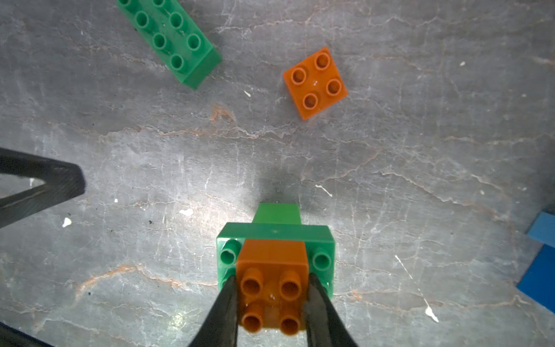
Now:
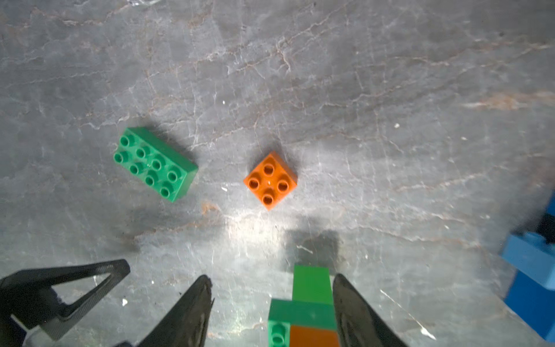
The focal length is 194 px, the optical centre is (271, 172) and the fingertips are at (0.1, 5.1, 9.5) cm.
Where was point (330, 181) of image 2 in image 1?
[375, 112]
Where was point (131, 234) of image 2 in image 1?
[105, 129]
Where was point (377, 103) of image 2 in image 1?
[449, 33]
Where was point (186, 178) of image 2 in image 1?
[211, 52]
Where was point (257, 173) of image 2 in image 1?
[306, 65]
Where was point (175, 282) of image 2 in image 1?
[147, 205]
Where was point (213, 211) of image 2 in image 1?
[225, 119]
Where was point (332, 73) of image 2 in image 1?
out of view
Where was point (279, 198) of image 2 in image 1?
[325, 104]
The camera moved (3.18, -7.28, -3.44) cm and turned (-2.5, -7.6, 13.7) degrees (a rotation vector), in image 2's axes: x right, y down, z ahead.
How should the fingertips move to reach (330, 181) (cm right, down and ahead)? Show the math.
Same point in image 1: (375, 112)
Lens distortion: small
With the camera's turn undone = (375, 112) rotated by (2.5, 7.6, -13.7) degrees = (392, 69)
Parallax in y = 69 - 181 = -112 px
Pixels from centre = 69 - 172 = -103 px
Depth = (focal length * move down - pixels from centre * move ahead) / parallax = (194 * (-7.28) - (-103) * (-3.44)) / (-112) = (-1412.32 - 354.32) / (-112) = -1766.64 / (-112) = 15.8 cm
Right of the camera = (x - centre x) * depth / focal length = (330 - 271) * 15.8 / 194 = 4.8 cm
Down from the camera = (y - centre y) * depth / focal length = (181 - 172) * 15.8 / 194 = 0.7 cm
From the fingertips = (right, down, depth) - fingertips = (4.8, 0.7, 15.8) - (0.1, 5.1, 9.5) = (4.7, -4.4, 6.3) cm
Between the fingers? no
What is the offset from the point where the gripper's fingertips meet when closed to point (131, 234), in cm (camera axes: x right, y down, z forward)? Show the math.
Same point in image 1: (105, 129)
Lens distortion: small, but non-square pixels can throw off triangulation
Depth: about 21.1 cm
Right of the camera: about -15.2 cm
Down from the camera: about 6.3 cm
From the fingertips = (right, down, depth) - fingertips = (-15.2, 6.3, 21.1) - (0.1, 5.1, 9.5) = (-15.3, 1.2, 11.6) cm
Between the fingers? no
